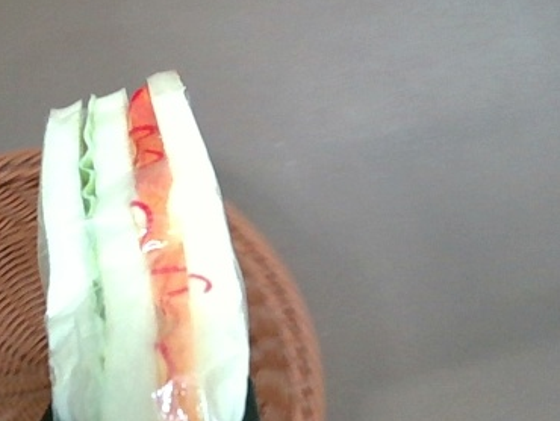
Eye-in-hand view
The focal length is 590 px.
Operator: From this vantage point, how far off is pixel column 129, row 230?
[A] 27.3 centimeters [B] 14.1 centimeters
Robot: B
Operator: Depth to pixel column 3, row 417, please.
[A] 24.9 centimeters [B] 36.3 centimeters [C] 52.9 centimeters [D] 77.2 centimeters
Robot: B
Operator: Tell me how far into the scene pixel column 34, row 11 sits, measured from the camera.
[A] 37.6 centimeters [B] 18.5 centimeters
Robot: A
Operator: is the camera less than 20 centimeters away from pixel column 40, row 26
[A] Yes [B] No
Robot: B
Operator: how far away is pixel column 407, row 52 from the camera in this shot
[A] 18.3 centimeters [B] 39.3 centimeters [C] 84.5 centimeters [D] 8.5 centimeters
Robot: B
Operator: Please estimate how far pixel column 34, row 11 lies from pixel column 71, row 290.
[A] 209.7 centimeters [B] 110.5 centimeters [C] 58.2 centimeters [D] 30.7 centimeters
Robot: D
